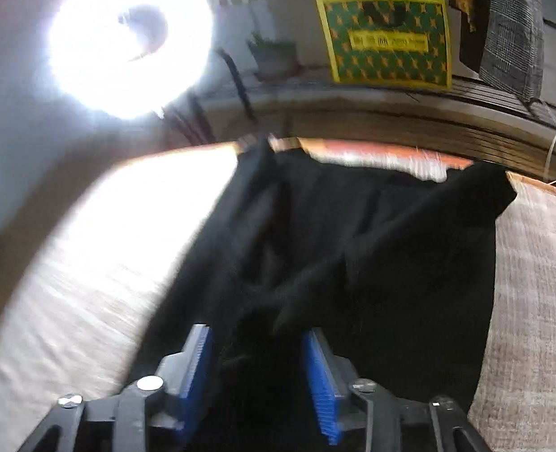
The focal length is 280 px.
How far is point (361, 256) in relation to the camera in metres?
0.165

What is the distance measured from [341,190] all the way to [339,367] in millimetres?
197

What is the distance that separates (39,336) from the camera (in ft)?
0.814

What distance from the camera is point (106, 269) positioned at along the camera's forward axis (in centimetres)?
28.5

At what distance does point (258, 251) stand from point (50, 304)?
0.321m

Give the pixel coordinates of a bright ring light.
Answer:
(130, 37)

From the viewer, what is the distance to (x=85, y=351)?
217 mm

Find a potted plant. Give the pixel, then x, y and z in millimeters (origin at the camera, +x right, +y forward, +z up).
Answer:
(273, 55), at (-2, 771, 551)

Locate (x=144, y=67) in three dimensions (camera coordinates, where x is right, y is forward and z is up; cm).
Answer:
(-24.3, 42.3, 31.3)

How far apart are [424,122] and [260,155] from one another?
2.854ft

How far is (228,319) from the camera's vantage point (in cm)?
18.2

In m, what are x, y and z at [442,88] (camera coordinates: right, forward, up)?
(0.451, 0.587, 0.384)

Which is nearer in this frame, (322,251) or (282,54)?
(322,251)

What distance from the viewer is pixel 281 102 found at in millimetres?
1158

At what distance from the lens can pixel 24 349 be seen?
0.790ft

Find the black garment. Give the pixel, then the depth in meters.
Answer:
(362, 253), 0.166 meters

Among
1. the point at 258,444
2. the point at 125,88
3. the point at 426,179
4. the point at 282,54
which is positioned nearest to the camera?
the point at 258,444

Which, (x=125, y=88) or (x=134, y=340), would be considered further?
(x=125, y=88)

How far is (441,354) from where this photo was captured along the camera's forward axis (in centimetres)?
13.9

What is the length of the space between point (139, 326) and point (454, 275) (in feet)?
0.872
